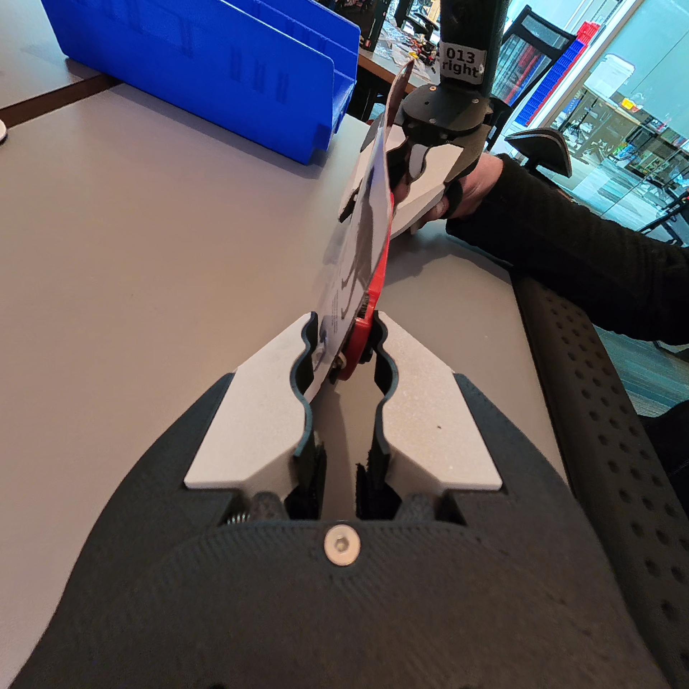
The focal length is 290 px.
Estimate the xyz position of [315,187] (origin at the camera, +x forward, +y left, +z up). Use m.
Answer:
(0.335, 0.033, 0.182)

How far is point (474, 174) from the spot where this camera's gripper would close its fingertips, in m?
0.258

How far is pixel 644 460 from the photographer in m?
0.246

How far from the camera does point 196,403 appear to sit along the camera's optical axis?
3.23 inches

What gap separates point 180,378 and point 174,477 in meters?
0.123

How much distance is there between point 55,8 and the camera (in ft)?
0.881

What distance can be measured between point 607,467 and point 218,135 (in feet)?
1.593

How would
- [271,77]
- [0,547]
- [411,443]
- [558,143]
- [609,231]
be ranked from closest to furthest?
[411,443] → [0,547] → [271,77] → [609,231] → [558,143]

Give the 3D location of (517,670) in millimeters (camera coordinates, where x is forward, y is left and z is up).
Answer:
(37, -22, -42)

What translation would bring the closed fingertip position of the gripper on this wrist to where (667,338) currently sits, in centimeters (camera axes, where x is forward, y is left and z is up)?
(20.3, -39.7, -0.8)

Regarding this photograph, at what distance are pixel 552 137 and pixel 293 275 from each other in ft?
1.675

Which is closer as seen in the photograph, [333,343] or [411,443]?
[411,443]

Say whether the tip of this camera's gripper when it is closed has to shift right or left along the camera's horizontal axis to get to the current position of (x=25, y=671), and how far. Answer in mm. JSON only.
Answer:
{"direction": "left", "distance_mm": 45}

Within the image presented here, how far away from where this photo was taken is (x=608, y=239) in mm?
332

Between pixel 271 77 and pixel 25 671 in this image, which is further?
pixel 271 77

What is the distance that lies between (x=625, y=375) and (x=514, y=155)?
2.653m

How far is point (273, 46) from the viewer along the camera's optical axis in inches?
10.35

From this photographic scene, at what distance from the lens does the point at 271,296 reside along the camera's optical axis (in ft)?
0.748

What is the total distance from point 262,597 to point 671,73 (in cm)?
471.2

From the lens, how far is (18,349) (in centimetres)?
15.1

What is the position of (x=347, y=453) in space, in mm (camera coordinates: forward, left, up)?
(183, -2, -69)

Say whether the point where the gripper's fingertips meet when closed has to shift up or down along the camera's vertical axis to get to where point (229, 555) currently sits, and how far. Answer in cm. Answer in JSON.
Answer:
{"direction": "down", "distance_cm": 5.0}

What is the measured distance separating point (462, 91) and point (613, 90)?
4523mm

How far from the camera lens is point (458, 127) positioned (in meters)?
0.238

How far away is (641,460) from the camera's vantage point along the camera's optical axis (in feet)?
0.802

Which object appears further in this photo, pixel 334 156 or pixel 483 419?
pixel 334 156

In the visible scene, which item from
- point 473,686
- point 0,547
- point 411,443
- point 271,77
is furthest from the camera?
point 271,77
